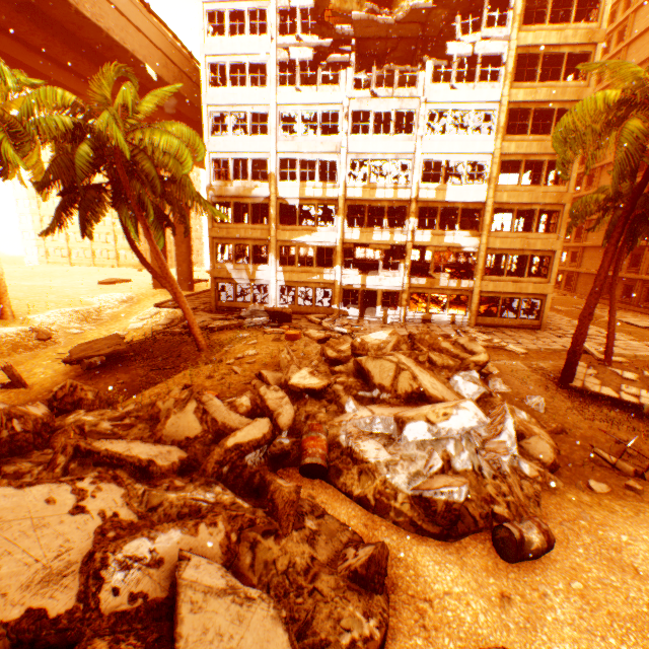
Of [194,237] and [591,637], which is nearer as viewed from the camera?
[591,637]

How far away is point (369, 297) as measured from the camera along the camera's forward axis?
111 feet

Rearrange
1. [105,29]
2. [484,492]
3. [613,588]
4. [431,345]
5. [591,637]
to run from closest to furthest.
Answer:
[591,637], [613,588], [484,492], [431,345], [105,29]

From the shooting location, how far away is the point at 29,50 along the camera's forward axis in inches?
784

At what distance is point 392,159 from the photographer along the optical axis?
22250mm

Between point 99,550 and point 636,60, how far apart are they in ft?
181

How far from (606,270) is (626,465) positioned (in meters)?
7.98

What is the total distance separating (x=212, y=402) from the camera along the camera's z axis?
6.97 m

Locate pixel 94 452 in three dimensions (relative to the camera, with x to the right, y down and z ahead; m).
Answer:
(-3.35, 1.87, 4.73)

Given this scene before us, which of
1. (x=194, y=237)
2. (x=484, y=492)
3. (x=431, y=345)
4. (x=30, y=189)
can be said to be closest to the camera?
(x=484, y=492)

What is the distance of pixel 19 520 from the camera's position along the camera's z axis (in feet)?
11.7

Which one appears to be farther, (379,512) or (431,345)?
(431,345)

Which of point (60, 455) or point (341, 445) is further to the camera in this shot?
point (341, 445)

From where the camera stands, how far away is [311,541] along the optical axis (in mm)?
4895

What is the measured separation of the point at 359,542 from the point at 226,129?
97.3 feet

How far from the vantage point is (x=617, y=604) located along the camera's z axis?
15.2 ft

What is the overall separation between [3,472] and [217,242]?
22635 millimetres

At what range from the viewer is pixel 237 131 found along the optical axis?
27.8 metres

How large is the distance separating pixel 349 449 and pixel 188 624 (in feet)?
13.0

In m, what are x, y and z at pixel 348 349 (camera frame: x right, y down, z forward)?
(0.91, 0.95, 12.45)

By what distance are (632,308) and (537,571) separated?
38.2m

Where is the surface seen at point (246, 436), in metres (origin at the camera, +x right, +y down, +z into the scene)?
(-1.38, 1.99, 5.77)

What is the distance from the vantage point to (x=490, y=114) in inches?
912
